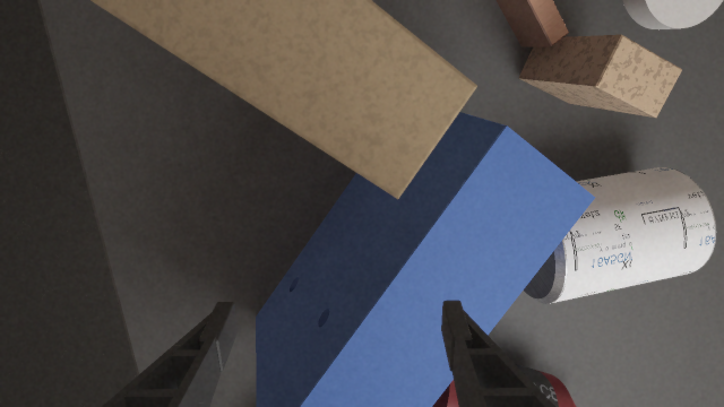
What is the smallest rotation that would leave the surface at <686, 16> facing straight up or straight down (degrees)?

0

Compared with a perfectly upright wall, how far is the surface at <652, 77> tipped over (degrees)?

90

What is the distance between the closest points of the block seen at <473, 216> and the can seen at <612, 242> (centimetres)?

3.5

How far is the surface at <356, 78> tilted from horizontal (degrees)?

0

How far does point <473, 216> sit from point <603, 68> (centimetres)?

11.6

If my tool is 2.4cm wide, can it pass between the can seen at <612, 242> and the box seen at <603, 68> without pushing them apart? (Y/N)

Y.

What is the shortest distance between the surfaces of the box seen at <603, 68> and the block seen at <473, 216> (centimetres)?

5.2

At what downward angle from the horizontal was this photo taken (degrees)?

69

